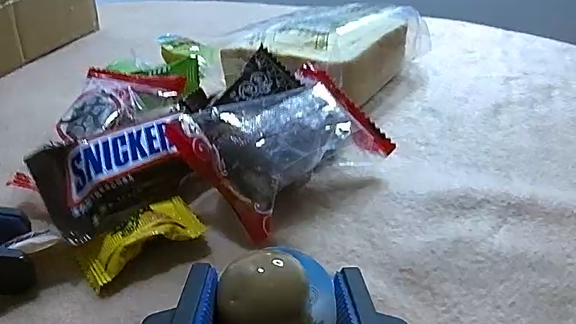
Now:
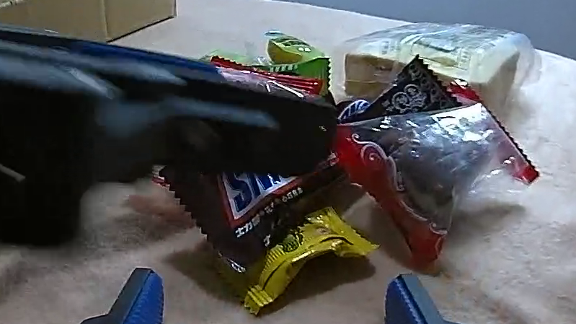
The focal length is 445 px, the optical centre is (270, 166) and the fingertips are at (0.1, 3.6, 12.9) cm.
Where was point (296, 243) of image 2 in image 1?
[132, 229]
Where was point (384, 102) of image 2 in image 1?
[231, 93]
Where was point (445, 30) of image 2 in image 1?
[329, 13]
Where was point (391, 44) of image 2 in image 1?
[257, 34]
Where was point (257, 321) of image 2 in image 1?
[102, 301]
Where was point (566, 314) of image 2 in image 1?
[406, 286]
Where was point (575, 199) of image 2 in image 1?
[448, 167]
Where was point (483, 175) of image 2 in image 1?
[324, 153]
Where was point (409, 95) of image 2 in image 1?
[255, 83]
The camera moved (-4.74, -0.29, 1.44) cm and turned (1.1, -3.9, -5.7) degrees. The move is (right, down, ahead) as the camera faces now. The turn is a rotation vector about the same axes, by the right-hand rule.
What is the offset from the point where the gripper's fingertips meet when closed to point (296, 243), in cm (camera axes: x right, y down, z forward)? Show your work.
Match in image 1: (132, 229)
Lens distortion: small
Corrected for the turn = (132, 229) rotated by (-1.1, 3.9, 5.7) degrees = (158, 224)
Parallax in x = 158 - 296 = -138 px
Pixels from centre = 158 - 270 = -112 px
Depth = (focal length · move right - pixels from centre · move ahead) / parallax = (445 · (-4.74) - (-112) · 1.44) / (-138) = (-2109.3 - (-161.28)) / (-138) = -1948.02 / (-138) = 14.1 cm
Right of the camera = (x - centre x) · depth / focal length = (296 - 270) · 14.1 / 445 = 0.8 cm
Down from the camera = (y - centre y) · depth / focal length = (243 - 166) · 14.1 / 445 = 2.4 cm
From the fingertips = (right, down, depth) - fingertips = (0.8, 2.4, 14.1) - (0.1, 3.6, 12.9) = (0.7, -1.2, 1.2) cm
Between the fingers? maybe
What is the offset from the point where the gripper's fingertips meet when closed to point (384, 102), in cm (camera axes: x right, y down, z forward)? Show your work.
Match in image 1: (231, 93)
Lens distortion: small
Corrected for the turn = (231, 93) rotated by (-1.1, 3.9, 5.7) degrees = (268, 100)
Parallax in x = 268 - 384 = -116 px
Pixels from centre = 268 - 270 = -2 px
Depth = (focal length · move right - pixels from centre · move ahead) / parallax = (445 · (-4.74) - (-2) · 1.44) / (-116) = (-2109.3 - (-2.88)) / (-116) = -2106.42 / (-116) = 18.2 cm
Right of the camera ≈ 4.8 cm
Down from the camera ≈ -2.7 cm
From the fingertips = (right, down, depth) - fingertips = (4.8, -2.7, 18.2) - (0.1, 3.6, 12.9) = (4.7, -6.3, 5.3) cm
Between the fingers? no
